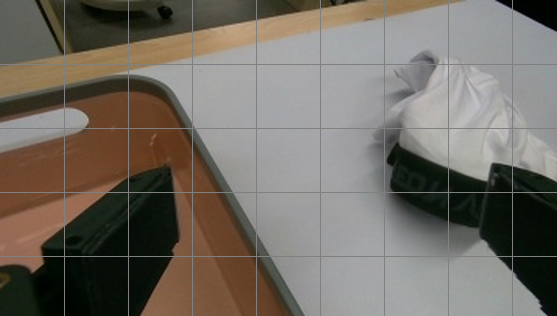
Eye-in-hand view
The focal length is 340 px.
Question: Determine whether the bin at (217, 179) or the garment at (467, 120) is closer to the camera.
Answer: The bin.

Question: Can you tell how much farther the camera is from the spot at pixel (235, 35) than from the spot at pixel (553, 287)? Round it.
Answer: 0.43 m.

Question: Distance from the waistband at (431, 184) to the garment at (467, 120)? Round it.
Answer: 0.07 m.

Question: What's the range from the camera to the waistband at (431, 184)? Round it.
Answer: 0.24 m.

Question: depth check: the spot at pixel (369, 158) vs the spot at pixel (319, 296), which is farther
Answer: The spot at pixel (369, 158).

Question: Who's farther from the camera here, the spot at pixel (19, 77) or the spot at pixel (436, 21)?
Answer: The spot at pixel (436, 21).

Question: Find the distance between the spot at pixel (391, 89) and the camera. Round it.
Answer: 0.39 m.

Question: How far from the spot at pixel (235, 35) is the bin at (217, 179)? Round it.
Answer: 0.37 m.

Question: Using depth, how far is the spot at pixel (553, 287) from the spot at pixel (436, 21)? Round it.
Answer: 0.56 m.

